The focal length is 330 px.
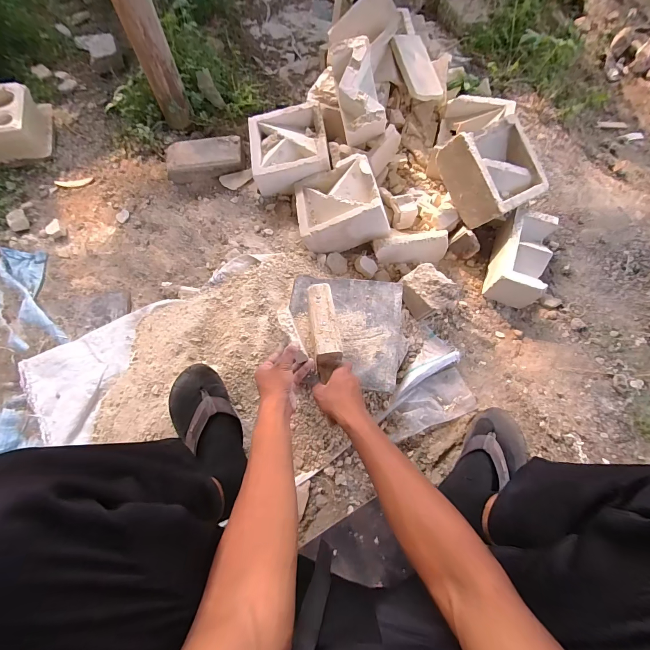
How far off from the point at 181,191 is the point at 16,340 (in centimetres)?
55.1

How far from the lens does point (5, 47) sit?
3.807 feet

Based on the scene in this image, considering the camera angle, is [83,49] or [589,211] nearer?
[589,211]

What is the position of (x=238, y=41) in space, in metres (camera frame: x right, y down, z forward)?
(-0.311, -1.021, 1.188)

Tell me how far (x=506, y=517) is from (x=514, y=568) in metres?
0.111

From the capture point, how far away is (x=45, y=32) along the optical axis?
127.1cm

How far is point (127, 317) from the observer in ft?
2.634

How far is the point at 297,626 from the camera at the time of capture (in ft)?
1.061

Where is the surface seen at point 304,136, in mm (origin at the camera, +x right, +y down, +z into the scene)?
(-55, -512, 896)

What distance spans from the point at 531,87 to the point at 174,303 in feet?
4.048

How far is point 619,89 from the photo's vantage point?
1342mm

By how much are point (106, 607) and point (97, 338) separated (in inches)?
26.57

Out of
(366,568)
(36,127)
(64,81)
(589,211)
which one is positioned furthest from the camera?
(64,81)

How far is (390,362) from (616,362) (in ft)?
1.627

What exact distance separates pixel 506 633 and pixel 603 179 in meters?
1.168

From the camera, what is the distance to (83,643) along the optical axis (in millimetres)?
230

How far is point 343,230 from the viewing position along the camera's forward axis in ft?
2.571

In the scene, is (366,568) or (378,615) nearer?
(378,615)

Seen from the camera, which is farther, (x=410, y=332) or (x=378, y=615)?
(x=410, y=332)

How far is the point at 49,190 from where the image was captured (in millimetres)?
995

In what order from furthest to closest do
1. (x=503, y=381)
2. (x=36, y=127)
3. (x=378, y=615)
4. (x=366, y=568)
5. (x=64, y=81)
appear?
(x=64, y=81) → (x=36, y=127) → (x=503, y=381) → (x=366, y=568) → (x=378, y=615)

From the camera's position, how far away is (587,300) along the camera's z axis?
0.769 metres

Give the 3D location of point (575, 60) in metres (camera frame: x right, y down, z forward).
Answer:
(1.040, -1.100, 1.372)
